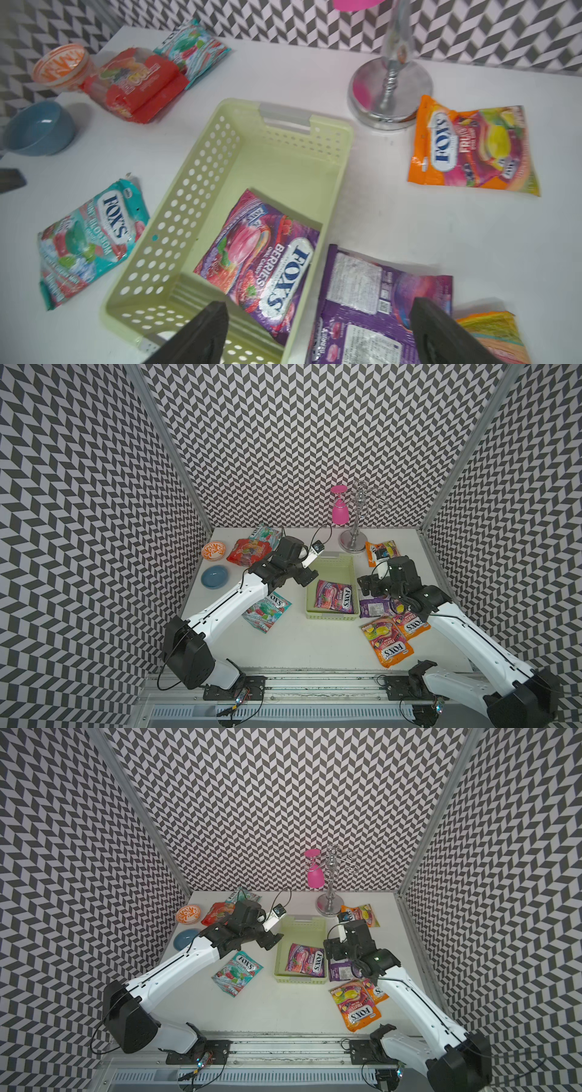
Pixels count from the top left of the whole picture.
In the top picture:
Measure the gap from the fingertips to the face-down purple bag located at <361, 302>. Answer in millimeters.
185

